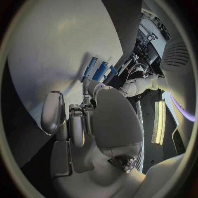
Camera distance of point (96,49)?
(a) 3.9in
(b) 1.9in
a
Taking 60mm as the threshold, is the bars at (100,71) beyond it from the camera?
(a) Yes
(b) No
a
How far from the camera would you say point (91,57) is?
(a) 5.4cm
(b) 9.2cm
b
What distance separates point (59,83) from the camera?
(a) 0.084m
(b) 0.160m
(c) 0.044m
a
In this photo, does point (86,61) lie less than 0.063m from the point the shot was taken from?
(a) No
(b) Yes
a
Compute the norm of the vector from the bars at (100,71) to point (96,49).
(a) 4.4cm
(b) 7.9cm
a
